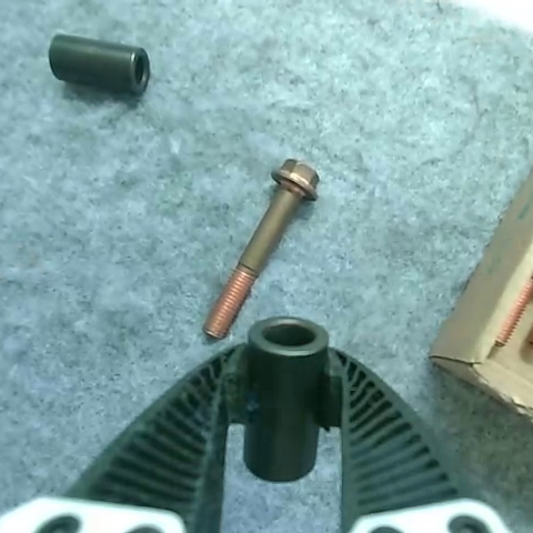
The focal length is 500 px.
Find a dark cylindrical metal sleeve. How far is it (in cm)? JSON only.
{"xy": [104, 66], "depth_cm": 19.7}
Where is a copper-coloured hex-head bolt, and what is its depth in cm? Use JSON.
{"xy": [297, 180], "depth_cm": 19.2}
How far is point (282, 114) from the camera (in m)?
0.211
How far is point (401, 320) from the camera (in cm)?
19.9
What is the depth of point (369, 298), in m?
0.200
